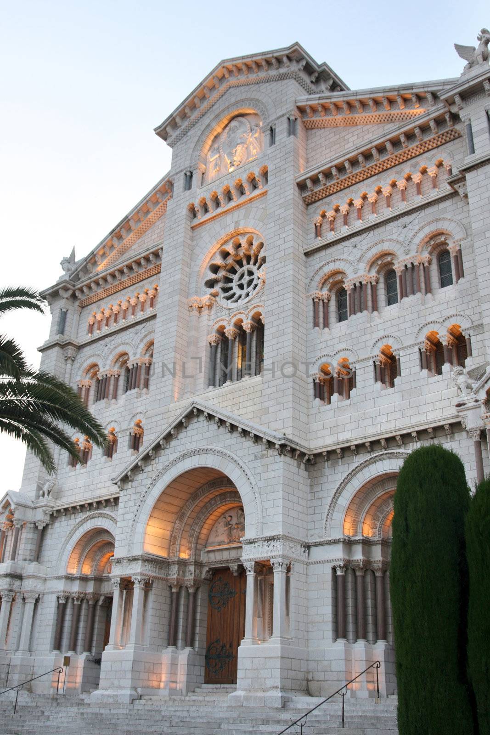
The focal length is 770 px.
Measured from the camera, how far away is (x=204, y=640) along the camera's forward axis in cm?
2516

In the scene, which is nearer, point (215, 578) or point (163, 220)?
point (215, 578)

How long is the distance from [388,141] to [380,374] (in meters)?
8.28

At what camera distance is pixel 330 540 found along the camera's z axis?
22.3m

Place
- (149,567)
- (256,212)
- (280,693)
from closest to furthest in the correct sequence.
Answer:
(280,693) < (149,567) < (256,212)

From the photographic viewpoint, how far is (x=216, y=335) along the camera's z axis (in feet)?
95.9

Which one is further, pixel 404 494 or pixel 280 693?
pixel 280 693

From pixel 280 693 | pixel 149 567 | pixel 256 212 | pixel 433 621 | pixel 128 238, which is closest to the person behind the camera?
pixel 433 621

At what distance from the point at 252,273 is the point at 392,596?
17007 mm

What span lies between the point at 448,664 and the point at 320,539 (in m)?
9.05

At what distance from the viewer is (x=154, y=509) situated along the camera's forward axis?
25.2 m

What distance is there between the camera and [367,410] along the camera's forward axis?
23.3 m

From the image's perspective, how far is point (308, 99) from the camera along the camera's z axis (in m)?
29.4

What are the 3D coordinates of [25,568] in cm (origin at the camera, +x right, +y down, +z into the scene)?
(-854, 783, 2995)

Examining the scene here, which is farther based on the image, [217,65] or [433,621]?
[217,65]

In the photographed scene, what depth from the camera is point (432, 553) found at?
47.1ft

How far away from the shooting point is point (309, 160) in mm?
29281

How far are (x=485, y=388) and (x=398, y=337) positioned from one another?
180 inches

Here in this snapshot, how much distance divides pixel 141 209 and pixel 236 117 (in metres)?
6.02

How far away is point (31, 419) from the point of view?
20.8 m

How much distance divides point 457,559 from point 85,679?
18.3 metres

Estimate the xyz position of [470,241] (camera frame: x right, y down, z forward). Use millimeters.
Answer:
(6735, -3765, 23000)

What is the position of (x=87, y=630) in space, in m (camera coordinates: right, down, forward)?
(-5.88, 9.83, 28.75)
